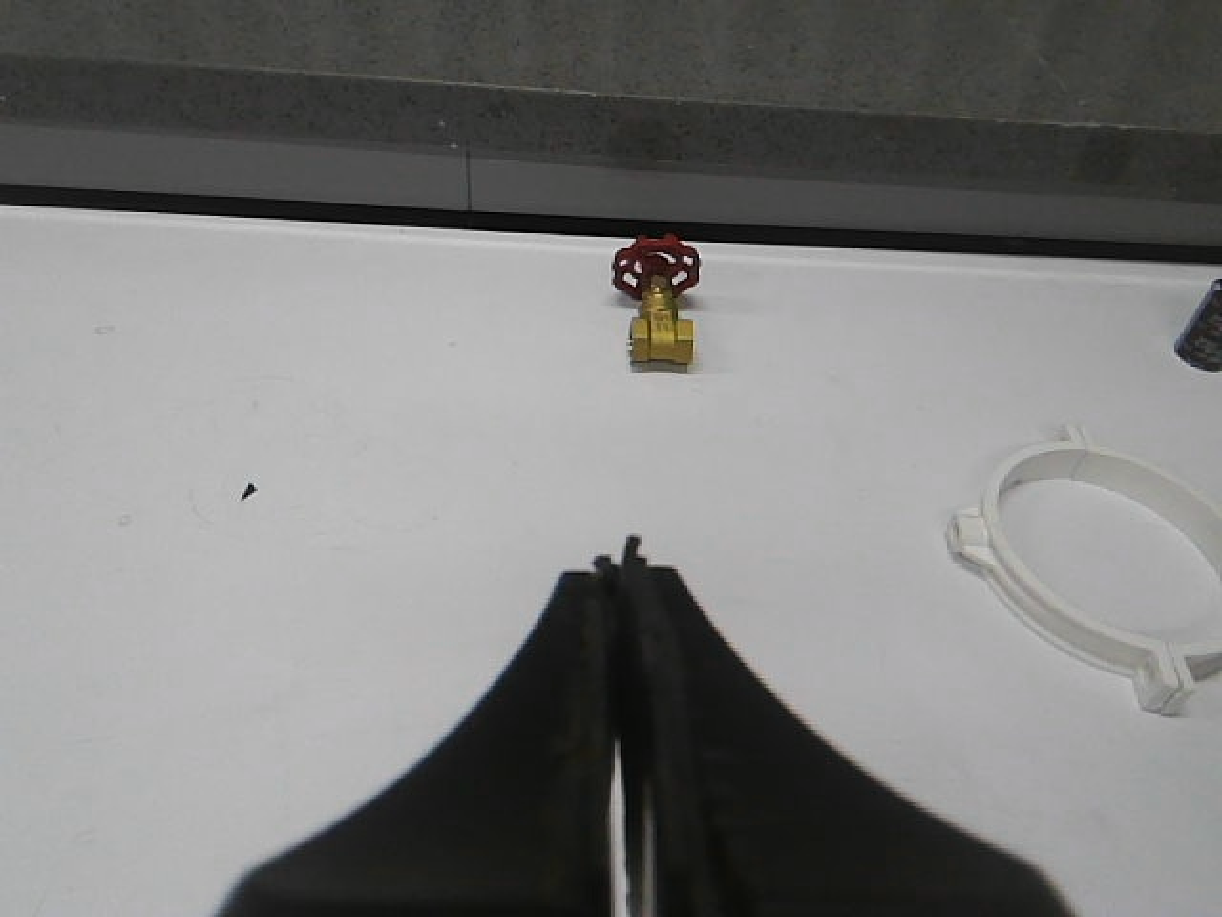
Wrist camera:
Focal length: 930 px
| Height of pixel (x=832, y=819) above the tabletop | 10.6 inches |
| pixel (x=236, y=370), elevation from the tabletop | 0.0 inches |
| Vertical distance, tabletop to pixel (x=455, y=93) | 3.6 inches |
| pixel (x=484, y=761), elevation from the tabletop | 10.2 inches |
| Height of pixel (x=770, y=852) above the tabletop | 10.7 inches |
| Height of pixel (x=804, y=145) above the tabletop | 2.8 inches |
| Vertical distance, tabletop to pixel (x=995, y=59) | 5.0 inches |
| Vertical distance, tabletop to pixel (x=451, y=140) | 2.4 inches |
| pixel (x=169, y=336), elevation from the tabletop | 0.0 inches |
